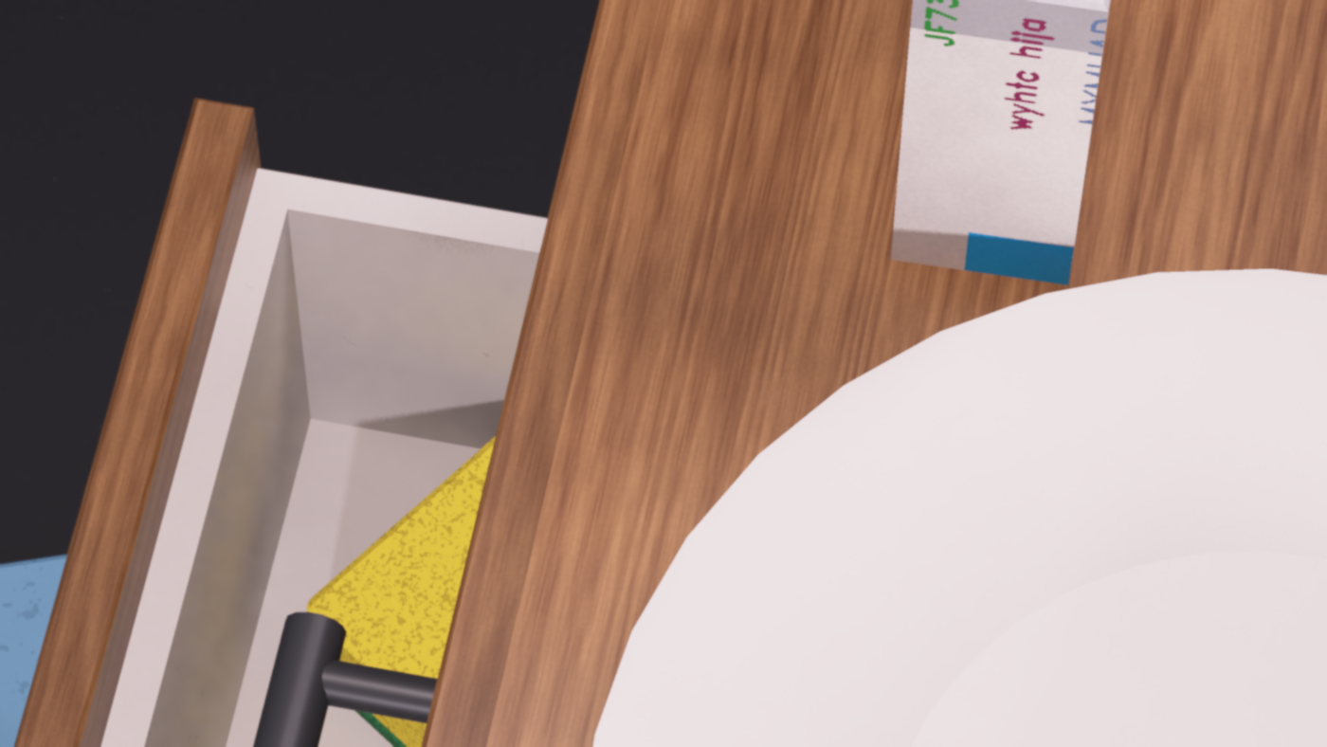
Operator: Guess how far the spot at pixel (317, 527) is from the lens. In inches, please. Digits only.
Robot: 45.3
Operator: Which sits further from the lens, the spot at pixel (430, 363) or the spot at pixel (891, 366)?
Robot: spot at pixel (430, 363)
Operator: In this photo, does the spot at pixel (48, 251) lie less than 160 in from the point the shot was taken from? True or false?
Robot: true
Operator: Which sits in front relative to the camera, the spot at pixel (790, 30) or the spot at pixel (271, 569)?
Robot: spot at pixel (790, 30)
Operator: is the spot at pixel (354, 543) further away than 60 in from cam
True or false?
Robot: false
